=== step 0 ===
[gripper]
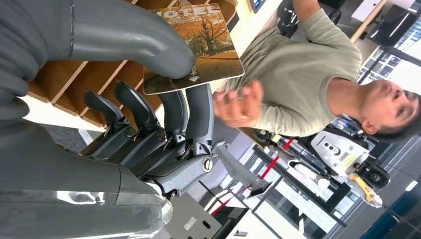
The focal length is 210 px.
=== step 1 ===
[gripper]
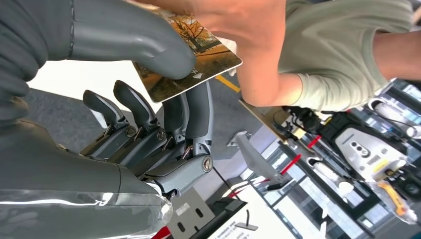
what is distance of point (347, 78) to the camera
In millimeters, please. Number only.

513

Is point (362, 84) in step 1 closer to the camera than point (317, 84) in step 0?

Yes.

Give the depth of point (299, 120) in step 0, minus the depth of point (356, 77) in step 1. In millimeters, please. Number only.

186

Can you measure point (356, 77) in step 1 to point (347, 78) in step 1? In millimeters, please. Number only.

20

